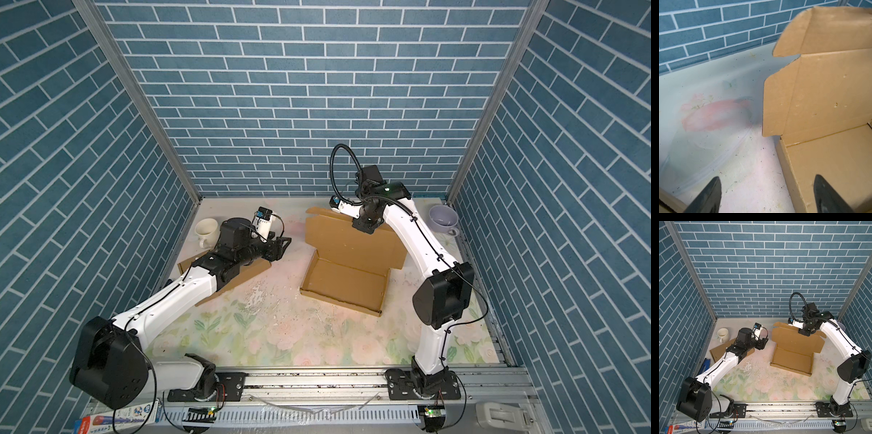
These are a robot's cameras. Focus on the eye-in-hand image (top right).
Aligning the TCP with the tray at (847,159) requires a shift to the right.
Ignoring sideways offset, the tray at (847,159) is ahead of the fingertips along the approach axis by 0.17 m.
